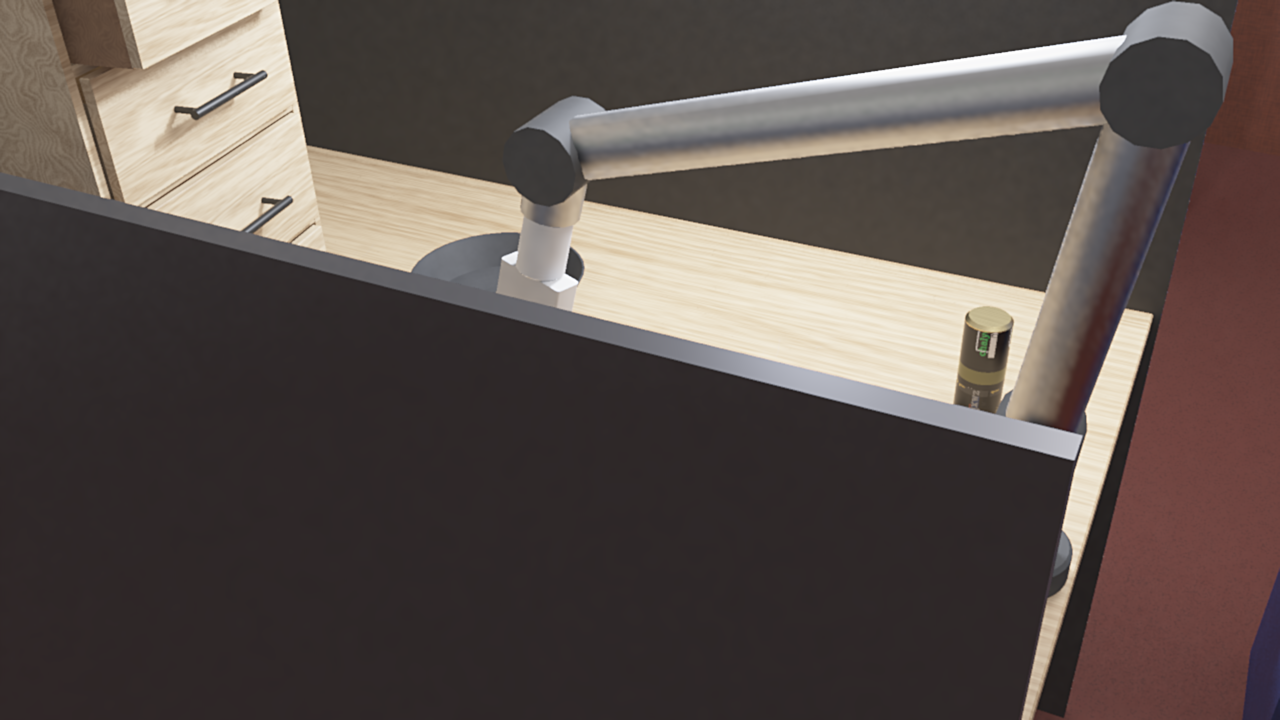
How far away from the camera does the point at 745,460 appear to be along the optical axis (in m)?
0.615

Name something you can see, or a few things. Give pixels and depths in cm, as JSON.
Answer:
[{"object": "can", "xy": [983, 358], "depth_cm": 131.3}]

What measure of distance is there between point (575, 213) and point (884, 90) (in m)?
0.366

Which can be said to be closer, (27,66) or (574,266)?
(27,66)

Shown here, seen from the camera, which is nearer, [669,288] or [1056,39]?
[1056,39]

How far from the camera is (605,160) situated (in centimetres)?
113.6

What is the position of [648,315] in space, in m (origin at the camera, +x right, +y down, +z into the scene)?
(0.011, -0.060, 1.599)

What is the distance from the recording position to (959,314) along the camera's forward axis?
1.577 m

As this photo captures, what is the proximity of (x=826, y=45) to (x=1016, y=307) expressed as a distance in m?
0.432

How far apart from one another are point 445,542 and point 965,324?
0.747 meters

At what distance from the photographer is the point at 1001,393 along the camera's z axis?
1.350 meters

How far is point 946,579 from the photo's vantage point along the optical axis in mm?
592

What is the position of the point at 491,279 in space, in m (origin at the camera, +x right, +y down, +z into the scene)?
(-0.211, -0.114, 1.688)

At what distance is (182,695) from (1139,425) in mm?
2209

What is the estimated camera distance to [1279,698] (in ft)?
5.370

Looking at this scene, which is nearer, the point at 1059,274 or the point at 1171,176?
the point at 1171,176

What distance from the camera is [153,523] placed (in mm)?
940

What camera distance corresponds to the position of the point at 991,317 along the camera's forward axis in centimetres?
131.1
